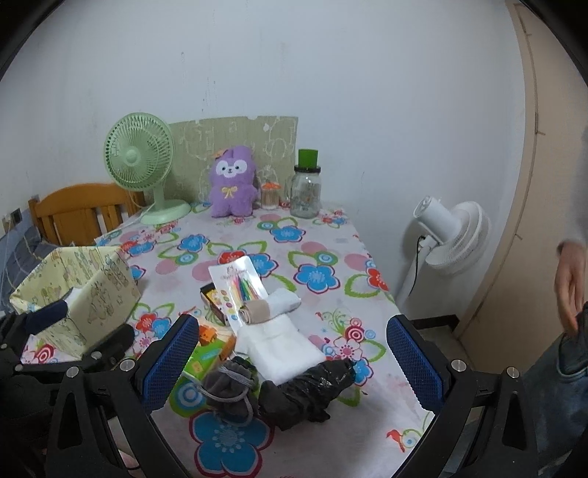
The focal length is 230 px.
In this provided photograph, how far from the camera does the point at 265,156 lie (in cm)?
66.7

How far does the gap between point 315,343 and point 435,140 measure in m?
0.789

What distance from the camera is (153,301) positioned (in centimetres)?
31.4

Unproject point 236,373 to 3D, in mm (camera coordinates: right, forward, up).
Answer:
(-55, 196, -120)

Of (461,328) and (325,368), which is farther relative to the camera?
(461,328)

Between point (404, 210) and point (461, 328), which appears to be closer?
point (404, 210)

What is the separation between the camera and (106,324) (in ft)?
0.703

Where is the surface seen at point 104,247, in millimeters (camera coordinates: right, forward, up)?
(-295, 265, 8)

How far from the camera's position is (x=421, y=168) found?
67.9cm

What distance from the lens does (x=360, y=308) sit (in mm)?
329

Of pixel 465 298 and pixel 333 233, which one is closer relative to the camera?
pixel 333 233

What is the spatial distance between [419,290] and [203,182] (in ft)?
3.474

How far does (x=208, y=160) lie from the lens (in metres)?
0.661

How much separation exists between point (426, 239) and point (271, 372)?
2.155 feet

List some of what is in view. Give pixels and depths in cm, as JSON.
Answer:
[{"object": "grey drawstring pouch", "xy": [230, 386], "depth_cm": 18.6}]

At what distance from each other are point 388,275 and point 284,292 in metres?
0.732

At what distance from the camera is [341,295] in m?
0.357

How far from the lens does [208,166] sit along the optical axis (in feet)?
2.197
